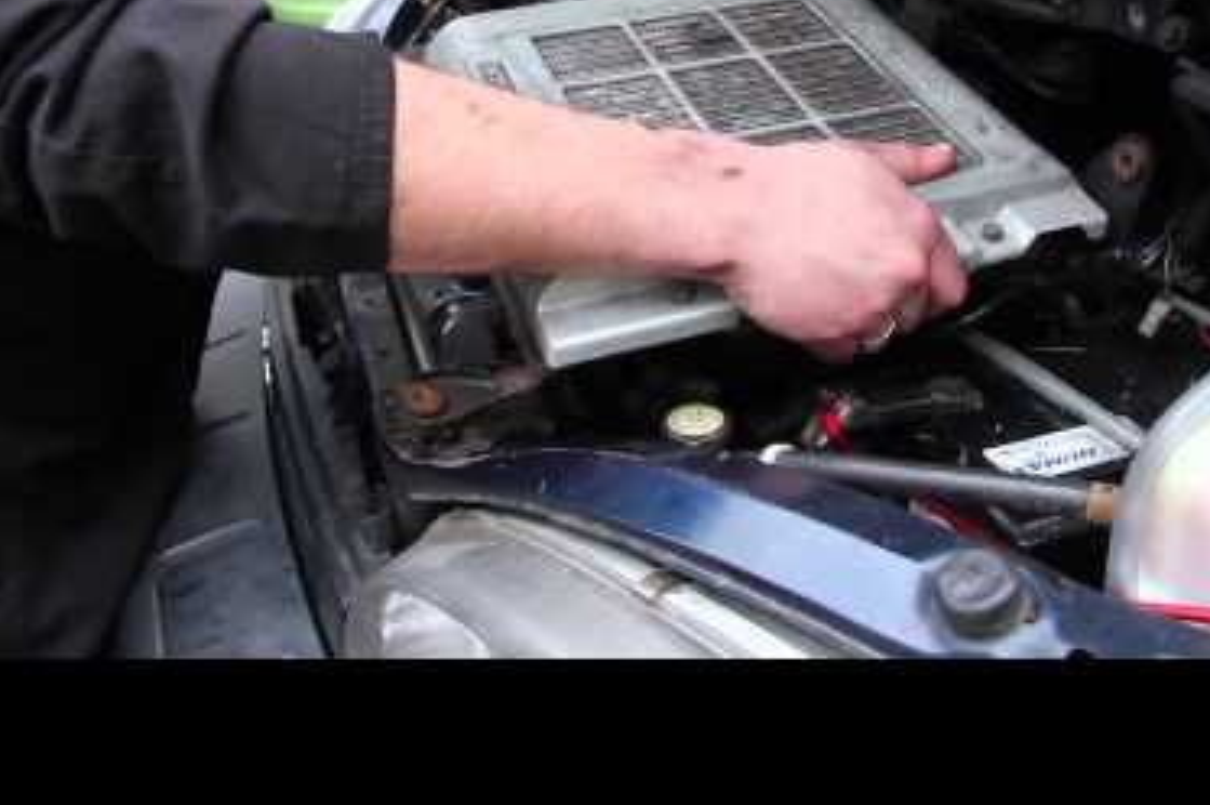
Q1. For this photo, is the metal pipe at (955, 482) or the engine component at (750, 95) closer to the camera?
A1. metal pipe

